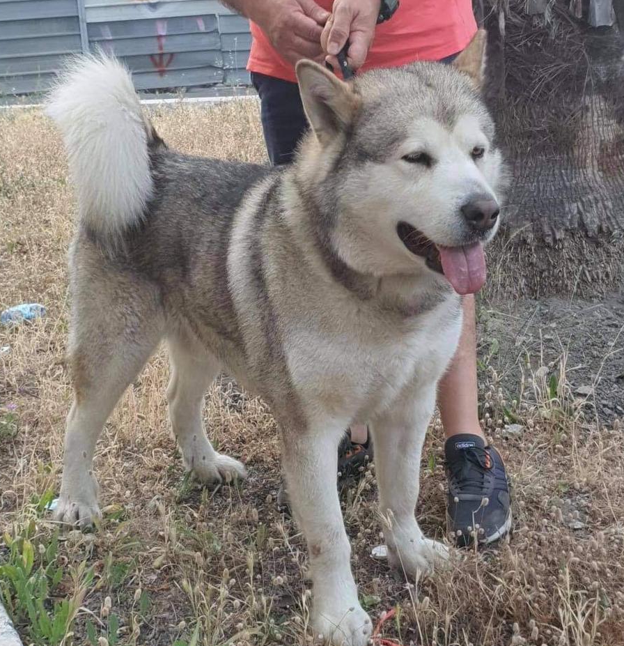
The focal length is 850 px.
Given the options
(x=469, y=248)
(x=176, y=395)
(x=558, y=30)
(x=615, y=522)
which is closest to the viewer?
(x=469, y=248)

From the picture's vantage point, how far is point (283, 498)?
3002mm

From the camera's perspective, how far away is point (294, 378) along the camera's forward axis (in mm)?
2279

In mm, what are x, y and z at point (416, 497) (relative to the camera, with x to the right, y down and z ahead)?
(327, 544, 2646)

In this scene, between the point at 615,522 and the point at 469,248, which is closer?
the point at 469,248

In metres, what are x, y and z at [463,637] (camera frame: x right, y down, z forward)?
(0.40, 0.82, 2.23)

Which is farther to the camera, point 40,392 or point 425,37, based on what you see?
point 40,392

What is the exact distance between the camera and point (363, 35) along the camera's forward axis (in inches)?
96.1

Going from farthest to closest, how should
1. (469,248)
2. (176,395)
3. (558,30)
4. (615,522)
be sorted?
(558,30) > (176,395) > (615,522) > (469,248)

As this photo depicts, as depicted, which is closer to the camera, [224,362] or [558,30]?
[224,362]

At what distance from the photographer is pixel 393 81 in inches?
88.7

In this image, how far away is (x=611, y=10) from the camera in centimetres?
369

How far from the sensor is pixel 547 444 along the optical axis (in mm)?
3188

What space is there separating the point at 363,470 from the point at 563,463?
28.5 inches

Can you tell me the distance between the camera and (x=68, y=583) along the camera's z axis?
2503 mm

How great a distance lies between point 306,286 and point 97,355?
907 millimetres

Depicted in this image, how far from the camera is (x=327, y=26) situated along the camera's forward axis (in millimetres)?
2425

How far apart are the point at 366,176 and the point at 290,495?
92 cm

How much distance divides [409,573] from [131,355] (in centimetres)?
114

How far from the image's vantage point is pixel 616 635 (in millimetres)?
2102

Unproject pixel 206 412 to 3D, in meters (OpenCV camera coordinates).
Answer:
(-0.45, 0.38, 3.59)

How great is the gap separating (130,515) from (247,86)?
9.35 m

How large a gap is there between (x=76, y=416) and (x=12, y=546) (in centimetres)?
53
